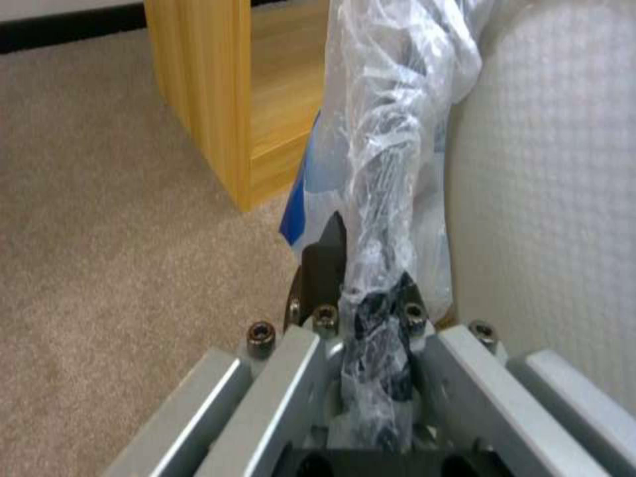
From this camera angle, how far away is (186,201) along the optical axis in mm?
602

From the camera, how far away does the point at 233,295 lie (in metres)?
0.514

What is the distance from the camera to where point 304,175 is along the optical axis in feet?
0.532

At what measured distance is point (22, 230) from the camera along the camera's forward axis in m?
0.519

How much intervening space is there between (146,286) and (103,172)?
23.2 centimetres

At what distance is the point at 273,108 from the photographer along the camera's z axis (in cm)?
63.6

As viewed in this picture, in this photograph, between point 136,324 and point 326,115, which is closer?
point 326,115

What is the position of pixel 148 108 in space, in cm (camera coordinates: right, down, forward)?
(-37.8, -22.1, 72.7)

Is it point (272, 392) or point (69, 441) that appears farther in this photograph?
point (69, 441)

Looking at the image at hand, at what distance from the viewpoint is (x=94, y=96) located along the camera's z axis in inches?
28.41

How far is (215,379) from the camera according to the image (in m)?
0.079

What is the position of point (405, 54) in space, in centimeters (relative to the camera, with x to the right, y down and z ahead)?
(3.2, -5.0, 11.7)

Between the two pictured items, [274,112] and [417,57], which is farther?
[274,112]

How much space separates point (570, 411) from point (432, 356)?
0.104 feet

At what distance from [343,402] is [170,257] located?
49.7 centimetres

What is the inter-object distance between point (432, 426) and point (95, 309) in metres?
0.515

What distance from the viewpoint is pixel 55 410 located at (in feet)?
1.286

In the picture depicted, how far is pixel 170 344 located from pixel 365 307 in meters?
0.425

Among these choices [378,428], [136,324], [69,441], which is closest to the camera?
[378,428]

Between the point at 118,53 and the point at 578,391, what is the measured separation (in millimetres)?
1003

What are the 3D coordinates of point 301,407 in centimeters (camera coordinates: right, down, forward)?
(-0.4, 3.2, 8.1)

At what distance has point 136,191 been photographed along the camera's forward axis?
59.5 cm

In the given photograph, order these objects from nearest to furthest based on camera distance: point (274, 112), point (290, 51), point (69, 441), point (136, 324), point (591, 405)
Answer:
1. point (591, 405)
2. point (69, 441)
3. point (136, 324)
4. point (274, 112)
5. point (290, 51)
